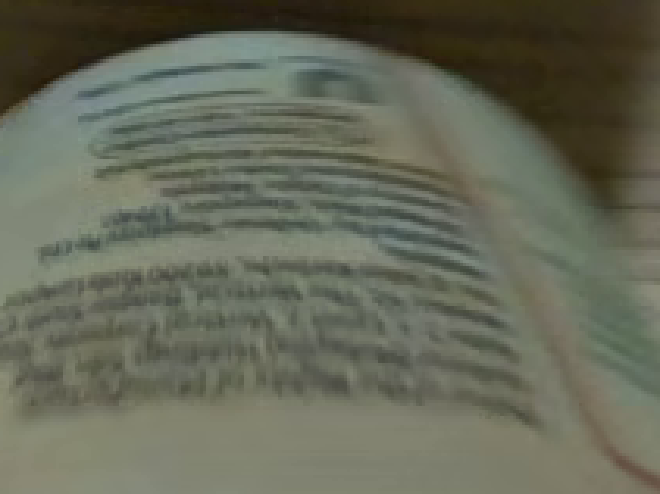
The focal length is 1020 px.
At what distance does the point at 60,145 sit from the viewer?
7.8cm

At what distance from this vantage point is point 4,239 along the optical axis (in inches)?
2.74

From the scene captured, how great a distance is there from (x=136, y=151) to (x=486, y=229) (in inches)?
1.00

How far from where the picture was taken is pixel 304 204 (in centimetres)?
6.8

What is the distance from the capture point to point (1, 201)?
2.92 inches

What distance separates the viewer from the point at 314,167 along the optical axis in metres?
0.071

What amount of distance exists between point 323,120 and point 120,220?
0.018m

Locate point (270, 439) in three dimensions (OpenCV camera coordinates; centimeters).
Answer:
(-0.3, 1.0, 5.2)

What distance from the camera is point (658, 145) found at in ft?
0.310

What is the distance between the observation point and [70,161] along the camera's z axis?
0.248 feet

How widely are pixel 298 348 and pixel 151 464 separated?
11mm

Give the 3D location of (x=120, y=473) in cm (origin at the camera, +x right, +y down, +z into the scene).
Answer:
(-1.1, 1.1, 5.0)

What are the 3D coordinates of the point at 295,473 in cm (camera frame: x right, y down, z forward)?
(-0.2, 1.1, 5.0)

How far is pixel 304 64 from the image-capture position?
0.082m

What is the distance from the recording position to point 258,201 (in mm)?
67

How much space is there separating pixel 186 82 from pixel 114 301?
0.025 meters
